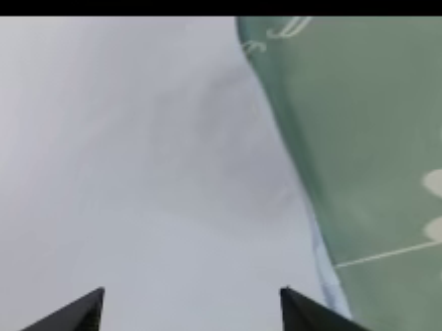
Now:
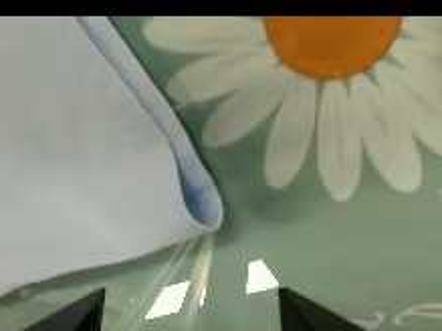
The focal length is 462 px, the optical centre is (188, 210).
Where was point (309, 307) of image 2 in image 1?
on the gripper
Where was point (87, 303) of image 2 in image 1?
on the gripper
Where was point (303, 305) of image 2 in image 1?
on the gripper
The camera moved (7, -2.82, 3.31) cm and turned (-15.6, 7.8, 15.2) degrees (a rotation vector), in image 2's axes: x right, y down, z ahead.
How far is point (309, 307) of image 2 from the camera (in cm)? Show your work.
Same point in image 1: it moves with the camera, so can't triangulate
Estimated depth ≈ 17.0 cm
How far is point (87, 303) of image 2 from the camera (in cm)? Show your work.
Same point in image 1: it moves with the camera, so can't triangulate
Estimated depth ≈ 17.5 cm
